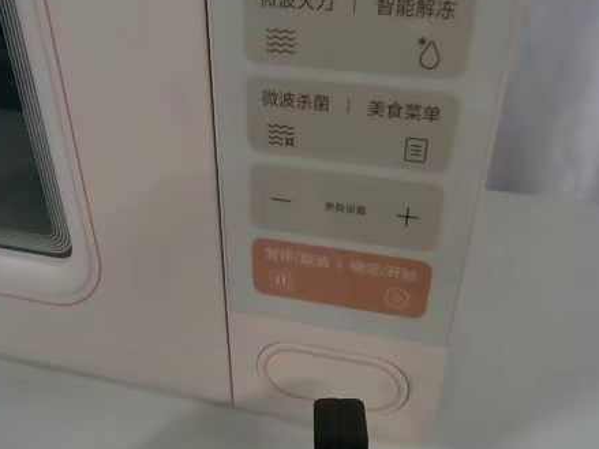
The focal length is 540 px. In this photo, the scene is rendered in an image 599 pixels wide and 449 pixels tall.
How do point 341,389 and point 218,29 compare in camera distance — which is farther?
point 341,389

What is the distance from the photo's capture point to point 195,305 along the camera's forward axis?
8.00 inches

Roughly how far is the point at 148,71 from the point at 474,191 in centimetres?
10.2

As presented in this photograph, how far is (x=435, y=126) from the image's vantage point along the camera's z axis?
147 mm

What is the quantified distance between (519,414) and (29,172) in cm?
23.0

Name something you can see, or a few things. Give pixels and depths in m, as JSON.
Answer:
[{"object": "button", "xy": [334, 378], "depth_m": 0.204}, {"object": "orange key", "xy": [340, 280], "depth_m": 0.180}]

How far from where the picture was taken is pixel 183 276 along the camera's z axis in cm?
19.8

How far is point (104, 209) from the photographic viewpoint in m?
0.192

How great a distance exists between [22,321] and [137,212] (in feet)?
0.304

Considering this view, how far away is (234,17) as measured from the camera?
0.145 m

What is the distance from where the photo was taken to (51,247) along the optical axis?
0.213m

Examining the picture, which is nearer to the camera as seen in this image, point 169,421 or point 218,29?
point 218,29

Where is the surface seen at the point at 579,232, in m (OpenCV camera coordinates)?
(0.200, 0.006, 0.378)

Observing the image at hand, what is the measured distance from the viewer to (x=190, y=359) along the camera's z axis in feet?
0.723

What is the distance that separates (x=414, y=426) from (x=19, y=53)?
193 millimetres

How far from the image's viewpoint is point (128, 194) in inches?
7.29

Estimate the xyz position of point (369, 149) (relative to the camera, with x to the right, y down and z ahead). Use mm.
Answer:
(20, -22, 154)

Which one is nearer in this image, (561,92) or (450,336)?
(450,336)
